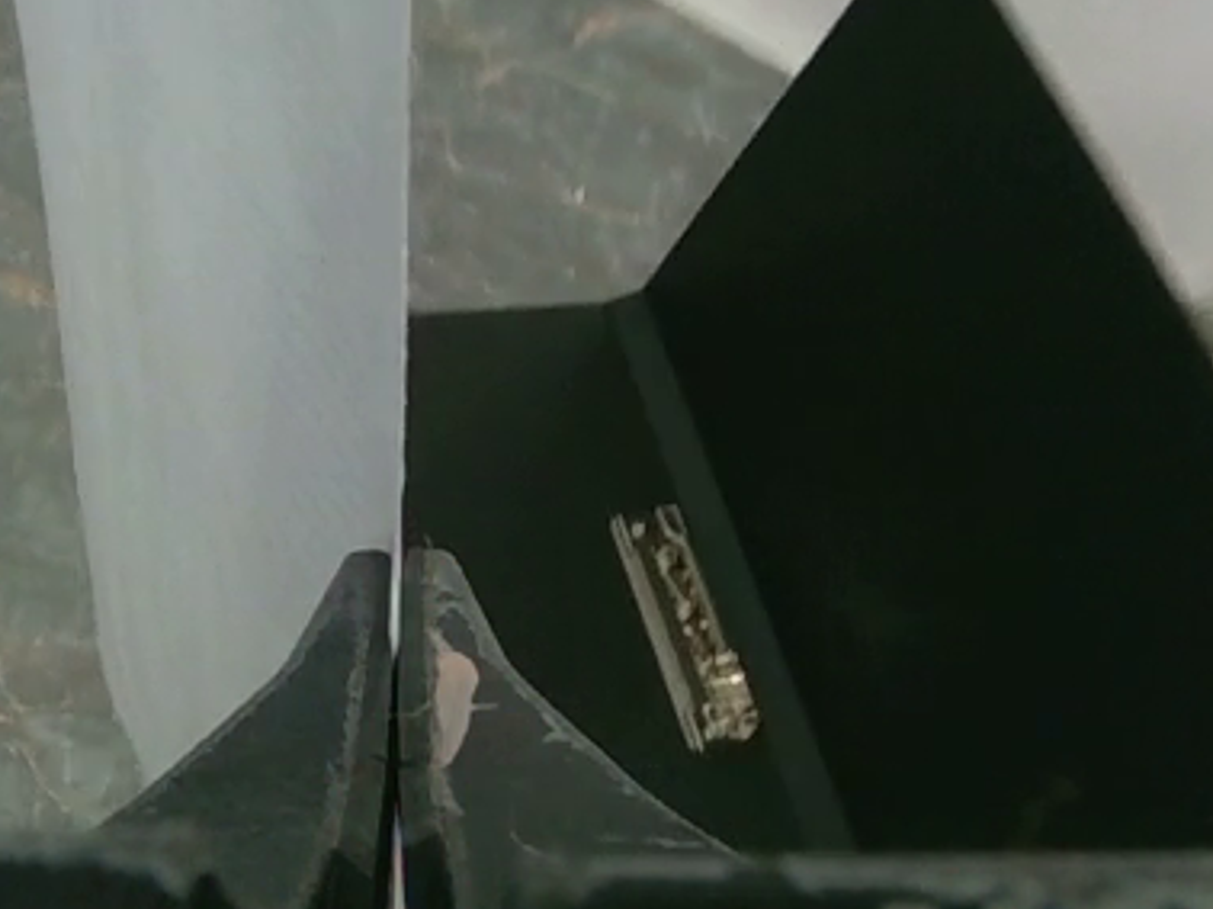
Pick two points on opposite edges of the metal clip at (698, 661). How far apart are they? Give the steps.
Real size ≈ 9.6 cm
Edge pixels: (646, 518), (728, 741)
Size in pixels = √((728 - 646)² + (741 - 518)²) = 238 px
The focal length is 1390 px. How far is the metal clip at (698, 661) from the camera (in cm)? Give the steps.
Distance = focal length · real size / size in pixels = 1390 · 9.6 / 238 = 56.1 cm
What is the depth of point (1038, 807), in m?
0.439
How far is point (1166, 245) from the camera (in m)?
0.796
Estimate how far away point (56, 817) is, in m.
0.454
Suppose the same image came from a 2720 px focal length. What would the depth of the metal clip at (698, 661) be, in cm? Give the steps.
Distance = focal length · real size / size in pixels = 2720 · 9.6 / 238 = 109.7 cm
